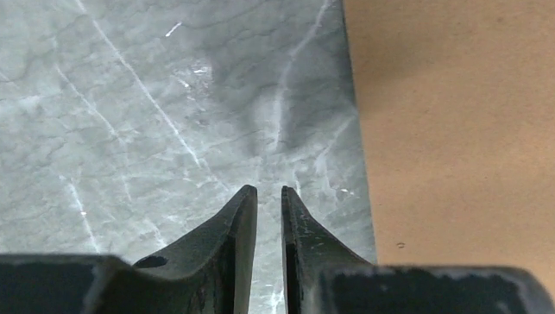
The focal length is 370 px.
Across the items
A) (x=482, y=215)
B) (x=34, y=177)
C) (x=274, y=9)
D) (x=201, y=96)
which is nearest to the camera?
(x=274, y=9)

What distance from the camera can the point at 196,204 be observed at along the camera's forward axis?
0.182 meters

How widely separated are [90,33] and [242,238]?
0.083 metres

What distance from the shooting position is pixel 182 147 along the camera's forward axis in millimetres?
157

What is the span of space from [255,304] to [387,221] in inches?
4.59

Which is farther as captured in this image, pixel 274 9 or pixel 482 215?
pixel 482 215

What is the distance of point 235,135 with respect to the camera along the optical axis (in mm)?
154

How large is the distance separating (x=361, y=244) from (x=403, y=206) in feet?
0.129

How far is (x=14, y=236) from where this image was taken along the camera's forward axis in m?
0.195

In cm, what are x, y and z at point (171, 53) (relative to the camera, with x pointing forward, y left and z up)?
(12.7, 3.6, 3.6)

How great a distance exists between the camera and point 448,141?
15.9 centimetres

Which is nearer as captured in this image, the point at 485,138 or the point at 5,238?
the point at 485,138

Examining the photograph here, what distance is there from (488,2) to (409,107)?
0.146 feet

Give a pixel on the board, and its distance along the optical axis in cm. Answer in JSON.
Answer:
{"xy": [505, 112], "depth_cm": 15.0}

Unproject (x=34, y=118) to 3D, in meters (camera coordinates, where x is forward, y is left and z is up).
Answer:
(0.143, 0.094, 0.015)

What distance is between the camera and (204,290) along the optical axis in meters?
0.060

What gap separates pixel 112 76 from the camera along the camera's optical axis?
132 millimetres

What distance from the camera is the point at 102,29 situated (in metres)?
0.120
